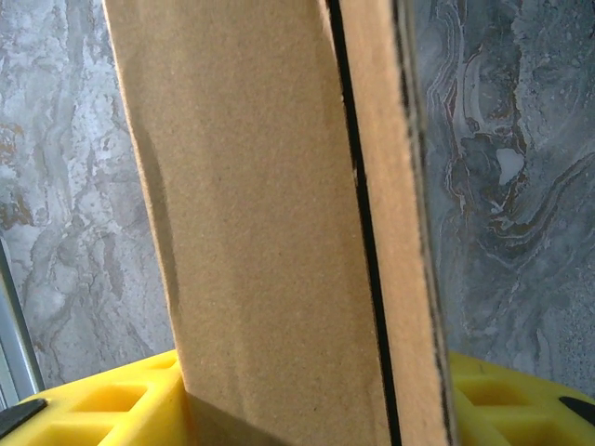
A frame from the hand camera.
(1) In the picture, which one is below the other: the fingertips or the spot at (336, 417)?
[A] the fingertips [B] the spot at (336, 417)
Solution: [B] the spot at (336, 417)
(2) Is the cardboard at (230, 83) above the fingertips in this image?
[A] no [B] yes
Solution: [B] yes
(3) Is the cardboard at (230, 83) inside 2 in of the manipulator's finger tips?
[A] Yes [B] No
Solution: [B] No
